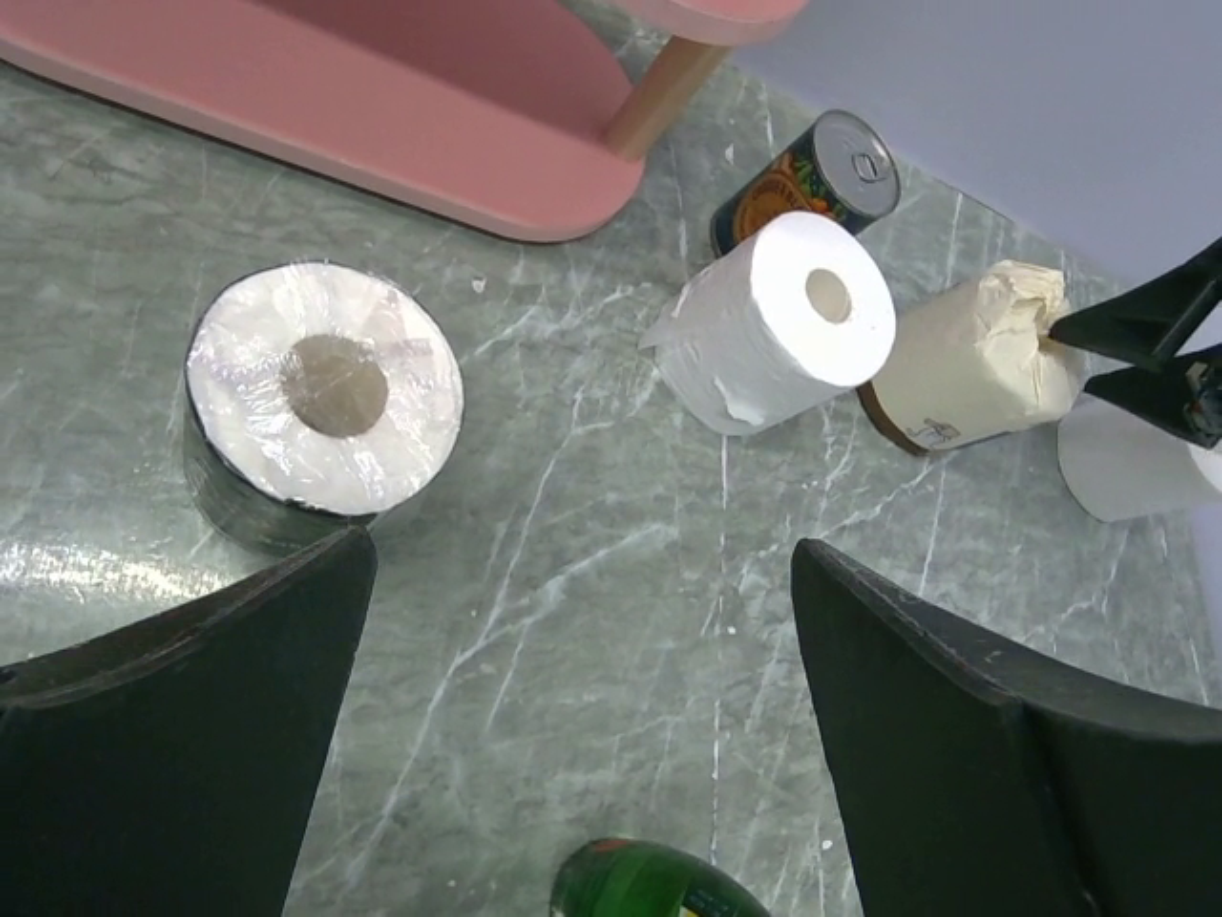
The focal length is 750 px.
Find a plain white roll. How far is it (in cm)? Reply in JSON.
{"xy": [783, 325], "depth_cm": 40.6}
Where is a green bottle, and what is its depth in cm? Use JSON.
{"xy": [613, 877], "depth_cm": 33.2}
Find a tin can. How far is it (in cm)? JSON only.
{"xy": [837, 172], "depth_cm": 45.3}
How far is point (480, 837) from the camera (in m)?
0.36
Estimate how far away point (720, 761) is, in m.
0.43
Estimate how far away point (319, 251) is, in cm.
39.7
